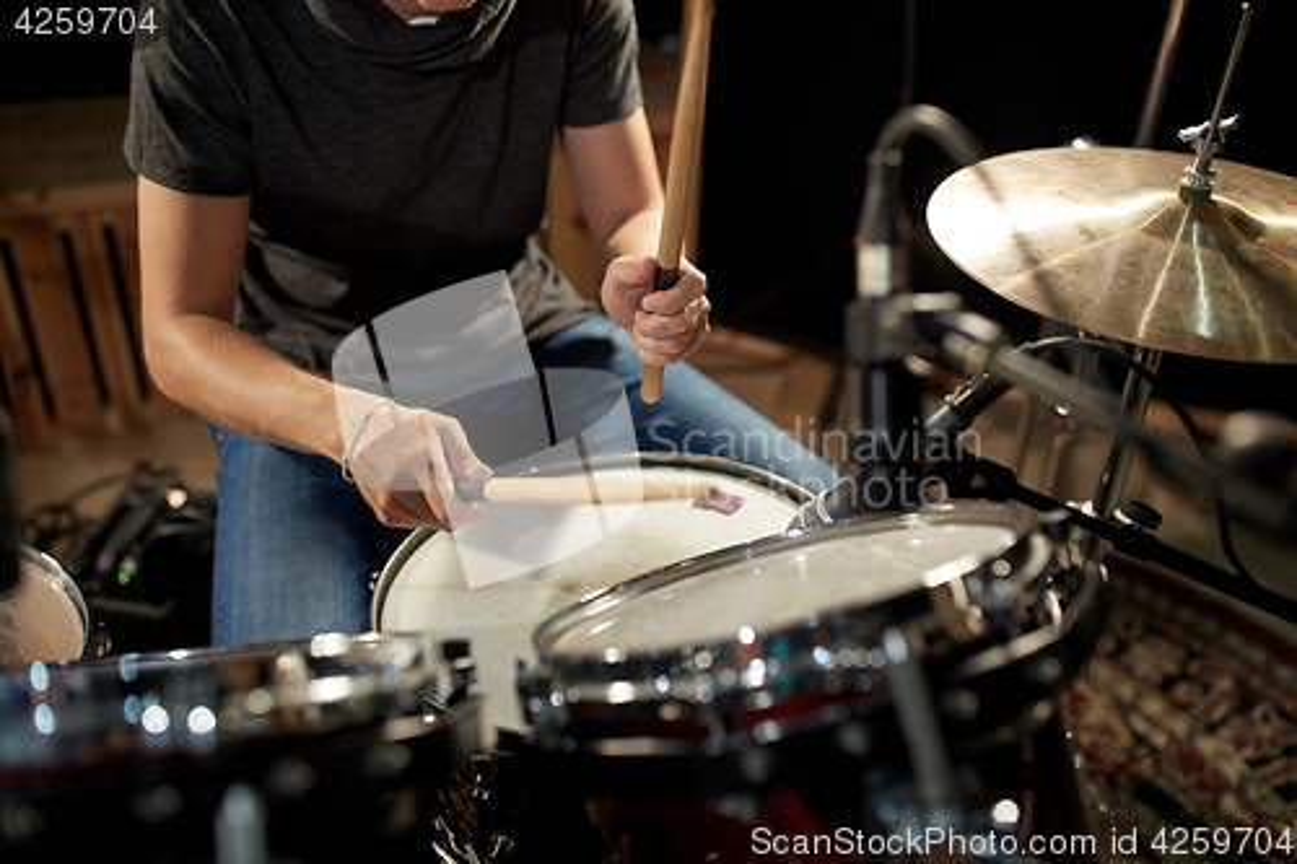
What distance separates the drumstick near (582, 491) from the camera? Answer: 0.980 metres.
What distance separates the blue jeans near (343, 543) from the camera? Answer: 1.022 metres.
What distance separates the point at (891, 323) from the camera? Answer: 0.644 metres.
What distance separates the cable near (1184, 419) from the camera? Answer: 0.951 metres.
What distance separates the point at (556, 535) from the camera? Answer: 0.958 metres.
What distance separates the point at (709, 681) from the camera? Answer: 0.651 metres.
